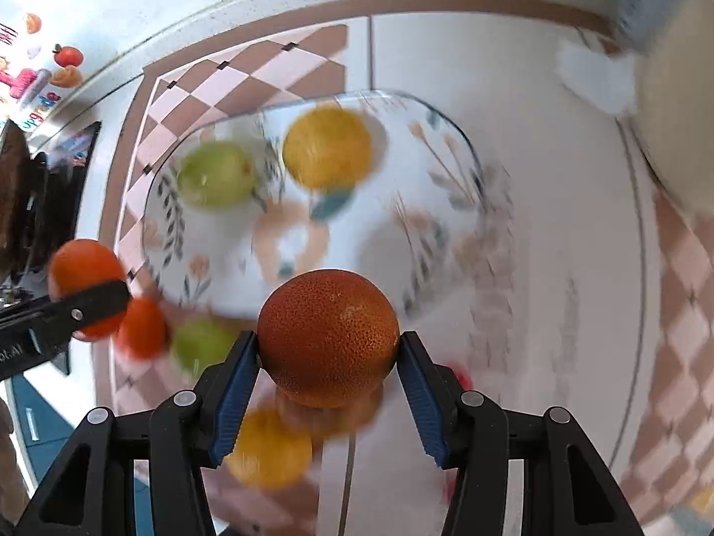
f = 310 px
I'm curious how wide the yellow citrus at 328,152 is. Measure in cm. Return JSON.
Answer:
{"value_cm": 5.4}
